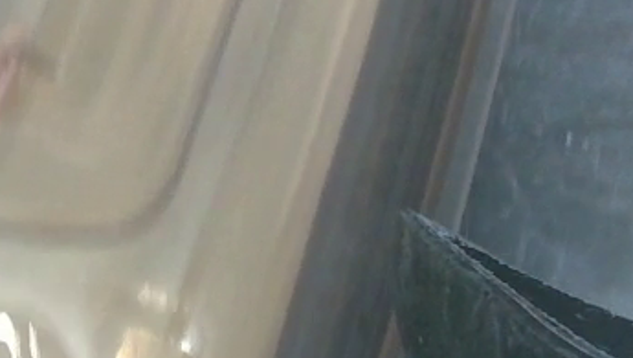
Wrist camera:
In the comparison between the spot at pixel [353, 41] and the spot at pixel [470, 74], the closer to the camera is the spot at pixel [353, 41].
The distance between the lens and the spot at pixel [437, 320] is 13 cm.
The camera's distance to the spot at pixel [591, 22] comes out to 41 cm.
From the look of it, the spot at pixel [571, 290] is 37 cm from the camera.
